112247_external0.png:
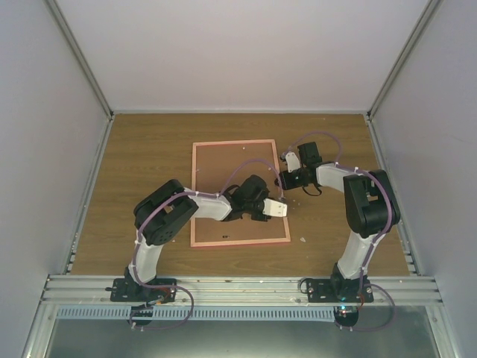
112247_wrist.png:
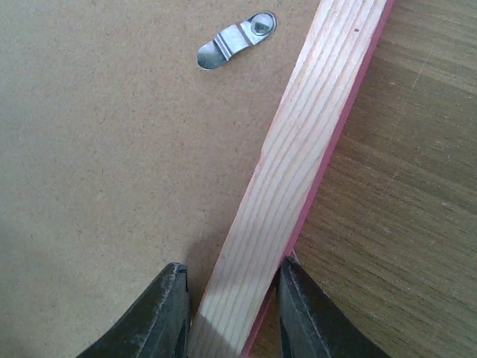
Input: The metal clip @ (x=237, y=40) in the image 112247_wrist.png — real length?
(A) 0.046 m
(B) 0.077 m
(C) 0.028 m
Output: C
